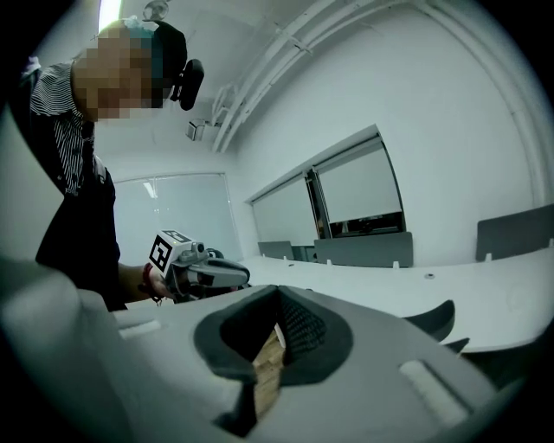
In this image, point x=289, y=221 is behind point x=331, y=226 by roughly 0.42 m.
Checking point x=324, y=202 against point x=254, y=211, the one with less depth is point x=324, y=202.
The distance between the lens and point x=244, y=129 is 2.08 m.
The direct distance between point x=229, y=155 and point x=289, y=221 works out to 1.82 m.
